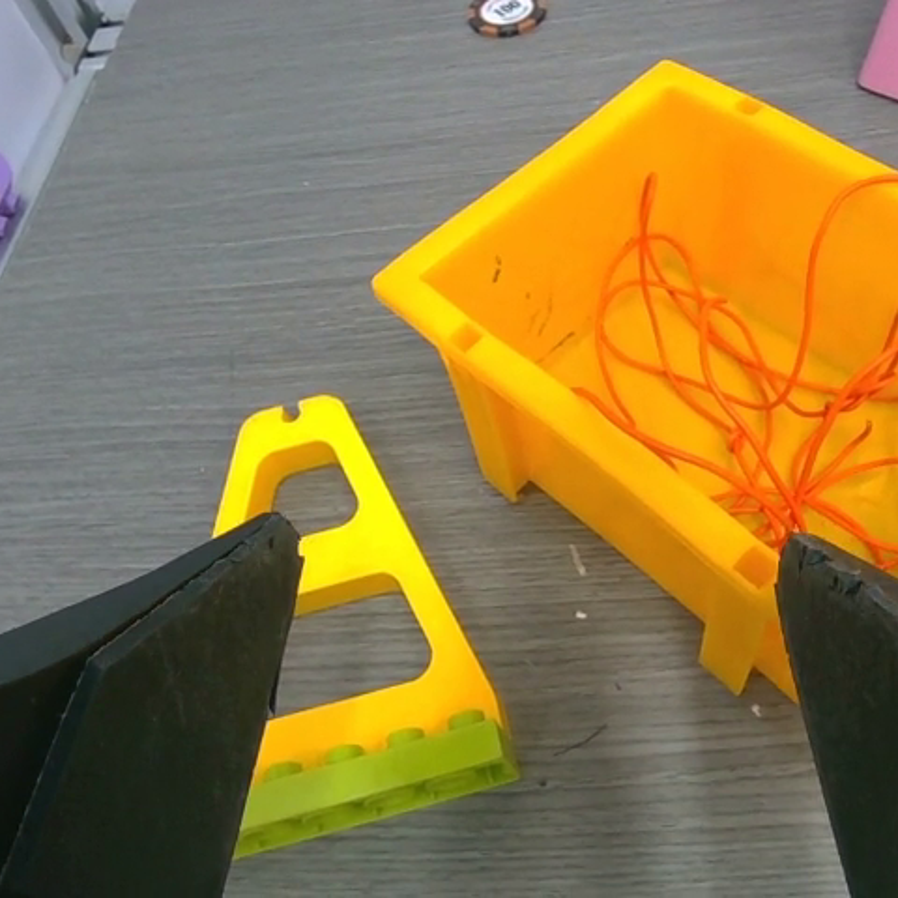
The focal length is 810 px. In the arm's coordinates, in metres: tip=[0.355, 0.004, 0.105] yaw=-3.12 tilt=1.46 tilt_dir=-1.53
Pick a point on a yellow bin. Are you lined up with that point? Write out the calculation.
Yellow bin: pixel (496, 285)
Where the gripper would land if lowered vertically: (580, 700)
Offset right in the picture ≈ -0.018 m
Offset up in the picture ≈ 0.102 m
Picture right, in the arm's axes = (cos(yaw), sin(yaw)) = (cos(-3.12), sin(-3.12)) = (-1.000, -0.022)
Picture up, in the arm's axes = (-sin(yaw), cos(yaw)) = (0.022, -1.000)
Move = offset right × picture right + offset up × picture up = -0.018 × (-1.000, -0.022) + 0.102 × (0.022, -1.000) = (0.020, -0.102) m
New position = tip + move = (0.355, 0.004) + (0.020, -0.102) = (0.375, -0.098) m
Distance to move = √(0.020² + (-0.102)²) = 0.104 m
Lined up (within 0.02 m)? 0.104 ≥ 0.02, so no
